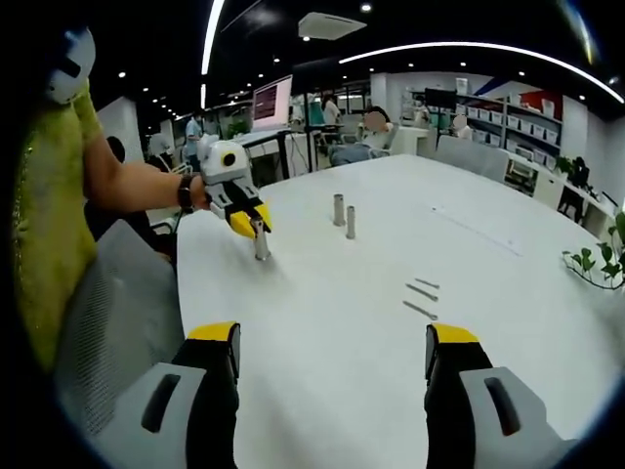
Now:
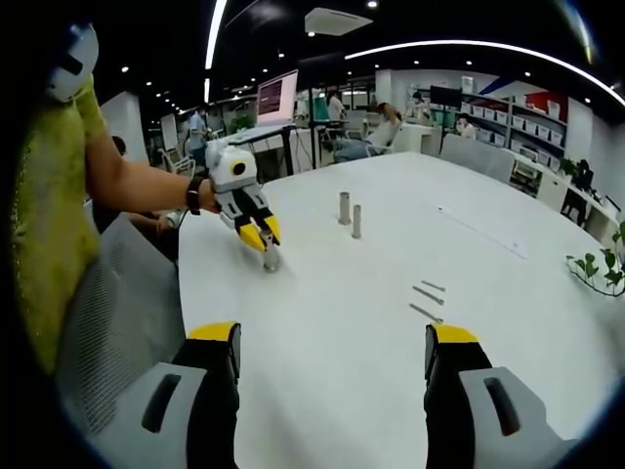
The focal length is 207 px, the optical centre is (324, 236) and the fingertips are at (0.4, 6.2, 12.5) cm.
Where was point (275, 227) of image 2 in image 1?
[266, 214]
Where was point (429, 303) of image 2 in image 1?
[422, 300]
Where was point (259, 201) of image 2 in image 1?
[249, 192]
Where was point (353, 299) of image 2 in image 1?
[347, 298]
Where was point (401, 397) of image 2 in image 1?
[400, 397]
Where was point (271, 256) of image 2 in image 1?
[262, 244]
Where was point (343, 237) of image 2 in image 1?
[337, 238]
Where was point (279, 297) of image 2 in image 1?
[276, 297]
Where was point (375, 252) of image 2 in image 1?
[369, 252]
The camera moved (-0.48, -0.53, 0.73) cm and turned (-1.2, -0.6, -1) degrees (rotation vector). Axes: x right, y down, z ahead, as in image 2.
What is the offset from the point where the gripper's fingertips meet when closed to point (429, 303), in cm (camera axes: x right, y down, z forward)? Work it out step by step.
Match in image 1: (422, 300)
Lens distortion: too large to triangulate
Estimated depth ≈ 24.7 cm
Right of the camera ≈ 14.3 cm
Down from the camera ≈ 9.1 cm
From the fingertips = (right, down, depth) − fingertips = (14.3, 9.1, 24.7) − (0.4, 6.2, 12.5) = (13.9, 2.9, 12.2) cm
Between the fingers? no
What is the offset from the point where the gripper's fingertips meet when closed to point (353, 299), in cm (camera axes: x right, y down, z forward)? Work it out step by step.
Match in image 1: (347, 298)
Lens distortion: small
Without the rotation = (347, 298) rotated by (1.2, 0.6, 1) degrees = (348, 294)
Disparity in x = 348 − 353 = -5 px, too small to triangulate
Estimated depth ≈ 26.6 cm
Right of the camera ≈ 3.8 cm
Down from the camera ≈ 8.4 cm
From the fingertips = (right, down, depth) − fingertips = (3.8, 8.4, 26.6) − (0.4, 6.2, 12.5) = (3.4, 2.2, 14.1) cm
Between the fingers? no
